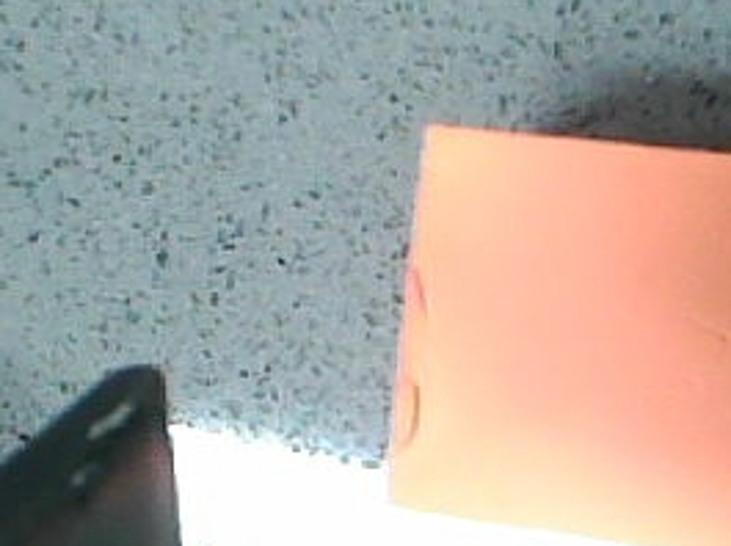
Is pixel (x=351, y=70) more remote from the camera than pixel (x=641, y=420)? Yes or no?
yes

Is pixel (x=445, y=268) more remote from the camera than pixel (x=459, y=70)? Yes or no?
no

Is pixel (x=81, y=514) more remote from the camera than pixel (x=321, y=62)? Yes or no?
no

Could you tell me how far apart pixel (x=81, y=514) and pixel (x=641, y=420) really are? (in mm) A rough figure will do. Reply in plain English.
Around 121 millimetres, point to point.

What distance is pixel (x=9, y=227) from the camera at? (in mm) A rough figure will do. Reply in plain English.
Pixel (x=9, y=227) sits about 302 millimetres away.

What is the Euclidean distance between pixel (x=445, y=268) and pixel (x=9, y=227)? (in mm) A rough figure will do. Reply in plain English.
I get 126 millimetres.

